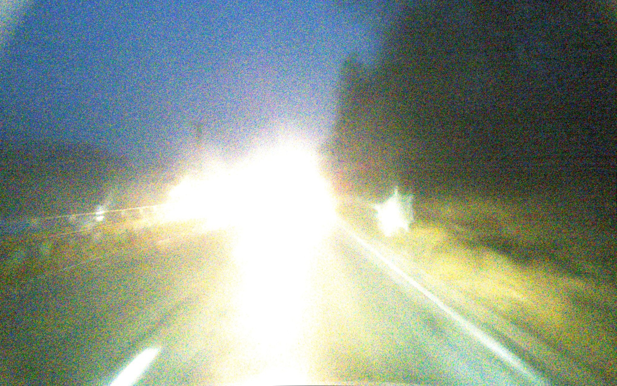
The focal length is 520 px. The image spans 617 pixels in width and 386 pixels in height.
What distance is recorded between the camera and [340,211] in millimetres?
29678

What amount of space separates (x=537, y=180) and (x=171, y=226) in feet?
51.9

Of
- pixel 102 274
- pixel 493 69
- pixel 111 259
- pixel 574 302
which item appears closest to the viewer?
pixel 574 302

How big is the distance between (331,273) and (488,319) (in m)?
3.80

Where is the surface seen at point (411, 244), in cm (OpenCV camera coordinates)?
(214, 113, 1129)

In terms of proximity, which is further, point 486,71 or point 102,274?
point 486,71

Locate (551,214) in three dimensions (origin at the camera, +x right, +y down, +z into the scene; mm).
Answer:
(6469, 631, 14123)

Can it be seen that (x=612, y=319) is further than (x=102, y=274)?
No

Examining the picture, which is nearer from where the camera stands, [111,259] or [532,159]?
[111,259]

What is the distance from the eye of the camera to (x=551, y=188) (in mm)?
15235

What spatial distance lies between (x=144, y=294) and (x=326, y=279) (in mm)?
3087

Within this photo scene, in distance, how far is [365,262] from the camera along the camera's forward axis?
11.2m

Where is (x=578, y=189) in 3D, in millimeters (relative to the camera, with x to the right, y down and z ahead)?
(6844, 2, 13388)

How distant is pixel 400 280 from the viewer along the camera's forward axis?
9.06m

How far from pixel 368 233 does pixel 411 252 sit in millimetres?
6111

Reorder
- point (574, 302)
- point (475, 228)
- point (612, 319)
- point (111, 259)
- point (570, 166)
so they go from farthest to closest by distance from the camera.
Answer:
point (475, 228)
point (570, 166)
point (111, 259)
point (574, 302)
point (612, 319)

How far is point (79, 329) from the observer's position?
5.90m

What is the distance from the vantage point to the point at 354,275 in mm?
9119

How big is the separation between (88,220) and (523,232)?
41.1 ft

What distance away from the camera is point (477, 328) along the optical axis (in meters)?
5.98

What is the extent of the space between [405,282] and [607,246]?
3.49m

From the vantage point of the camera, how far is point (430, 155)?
28.3 m

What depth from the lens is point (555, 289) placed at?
6.75 metres
